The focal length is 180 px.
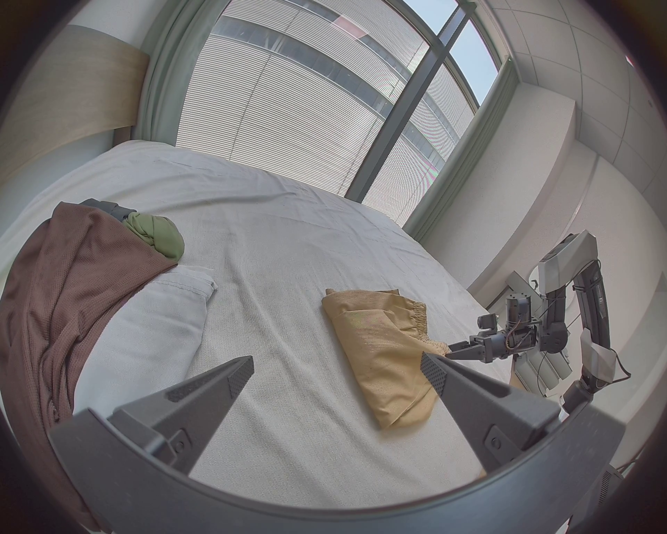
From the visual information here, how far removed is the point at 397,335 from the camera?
26.4 cm

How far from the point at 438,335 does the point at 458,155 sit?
182.6 centimetres

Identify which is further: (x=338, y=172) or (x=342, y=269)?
(x=338, y=172)

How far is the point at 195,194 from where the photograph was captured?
398 mm

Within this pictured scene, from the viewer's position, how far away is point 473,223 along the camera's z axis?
1581 mm

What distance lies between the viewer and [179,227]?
0.29 m

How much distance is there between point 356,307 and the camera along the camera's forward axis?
304 millimetres

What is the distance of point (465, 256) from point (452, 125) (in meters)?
1.34

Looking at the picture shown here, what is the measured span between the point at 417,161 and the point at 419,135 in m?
0.23

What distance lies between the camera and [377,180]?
1390 millimetres

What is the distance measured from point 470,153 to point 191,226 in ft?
7.51

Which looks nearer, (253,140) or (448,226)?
(253,140)

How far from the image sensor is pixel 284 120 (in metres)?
0.91

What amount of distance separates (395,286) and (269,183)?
71.3 cm

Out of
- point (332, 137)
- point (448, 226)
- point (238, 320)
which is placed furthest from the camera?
point (448, 226)

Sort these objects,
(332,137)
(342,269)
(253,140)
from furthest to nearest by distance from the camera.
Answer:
(332,137), (253,140), (342,269)

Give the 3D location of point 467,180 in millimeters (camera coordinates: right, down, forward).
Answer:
(1498, -975, 1590)

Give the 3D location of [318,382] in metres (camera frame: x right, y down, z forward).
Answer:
(-0.020, 0.153, 0.214)

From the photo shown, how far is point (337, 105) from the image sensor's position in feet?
3.14

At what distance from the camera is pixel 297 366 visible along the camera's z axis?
219 mm

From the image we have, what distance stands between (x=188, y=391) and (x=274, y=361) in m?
0.18

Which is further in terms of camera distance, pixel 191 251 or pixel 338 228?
pixel 338 228

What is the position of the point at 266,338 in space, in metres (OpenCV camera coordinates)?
(-0.093, 0.098, 0.231)
